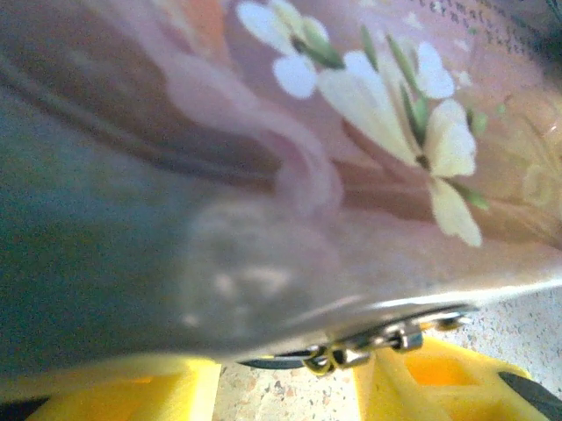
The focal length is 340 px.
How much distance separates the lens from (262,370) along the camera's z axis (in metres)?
0.109

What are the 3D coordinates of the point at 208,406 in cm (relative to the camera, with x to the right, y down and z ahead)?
(-1.7, 4.7, 8.0)

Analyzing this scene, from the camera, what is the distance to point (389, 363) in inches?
2.60

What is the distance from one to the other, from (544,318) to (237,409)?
198 millimetres

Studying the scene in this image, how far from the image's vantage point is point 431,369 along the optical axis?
7.1 centimetres

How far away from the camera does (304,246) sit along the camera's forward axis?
0.140 ft

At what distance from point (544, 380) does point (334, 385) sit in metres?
0.141

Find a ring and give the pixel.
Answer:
[351,350]

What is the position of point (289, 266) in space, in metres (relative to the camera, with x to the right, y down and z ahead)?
(0.001, 0.007, 0.041)

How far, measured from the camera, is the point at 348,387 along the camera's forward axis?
0.122 m

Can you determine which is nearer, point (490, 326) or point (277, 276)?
point (277, 276)

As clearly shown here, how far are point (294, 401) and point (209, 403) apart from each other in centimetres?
4.0

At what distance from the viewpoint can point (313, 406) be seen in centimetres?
11.3

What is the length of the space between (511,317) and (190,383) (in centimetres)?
18.9

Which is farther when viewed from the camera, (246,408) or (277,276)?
(246,408)

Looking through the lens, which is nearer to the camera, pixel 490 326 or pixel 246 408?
pixel 246 408

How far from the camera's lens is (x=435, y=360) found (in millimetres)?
69

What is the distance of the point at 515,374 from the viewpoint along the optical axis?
0.203 ft
